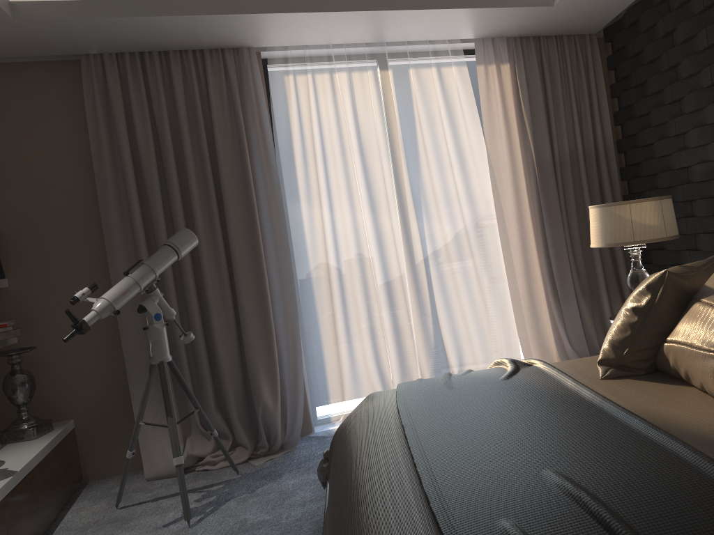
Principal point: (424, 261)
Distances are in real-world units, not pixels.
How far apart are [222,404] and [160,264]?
3.55 feet

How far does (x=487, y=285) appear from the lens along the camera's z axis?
436cm

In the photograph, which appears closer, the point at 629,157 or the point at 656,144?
the point at 656,144

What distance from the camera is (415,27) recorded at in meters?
3.86

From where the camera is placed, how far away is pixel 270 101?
3.89 m

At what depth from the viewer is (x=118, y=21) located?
10.4 feet

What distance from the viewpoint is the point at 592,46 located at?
454 centimetres

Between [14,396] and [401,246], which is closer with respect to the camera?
[14,396]

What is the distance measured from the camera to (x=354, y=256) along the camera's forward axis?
406 cm

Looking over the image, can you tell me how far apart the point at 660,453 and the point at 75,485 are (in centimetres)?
340

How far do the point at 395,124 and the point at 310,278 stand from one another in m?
1.17

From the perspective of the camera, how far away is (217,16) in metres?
3.27

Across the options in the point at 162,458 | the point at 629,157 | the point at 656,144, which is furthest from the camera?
the point at 629,157

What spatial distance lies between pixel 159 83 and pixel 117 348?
161 cm

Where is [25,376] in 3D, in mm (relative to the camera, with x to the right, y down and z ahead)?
(-2157, 623, 3315)

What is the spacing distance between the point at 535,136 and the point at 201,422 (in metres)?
2.93

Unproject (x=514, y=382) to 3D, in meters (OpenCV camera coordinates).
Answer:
(0.32, 0.43, 2.20)

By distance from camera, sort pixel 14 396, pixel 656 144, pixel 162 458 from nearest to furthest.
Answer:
pixel 14 396
pixel 162 458
pixel 656 144

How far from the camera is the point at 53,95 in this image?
142 inches

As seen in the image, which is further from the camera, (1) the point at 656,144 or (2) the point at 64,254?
(1) the point at 656,144

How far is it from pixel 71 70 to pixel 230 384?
208 centimetres

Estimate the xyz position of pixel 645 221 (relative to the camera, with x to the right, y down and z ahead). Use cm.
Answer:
(113, -20, 313)

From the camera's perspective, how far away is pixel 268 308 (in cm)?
374
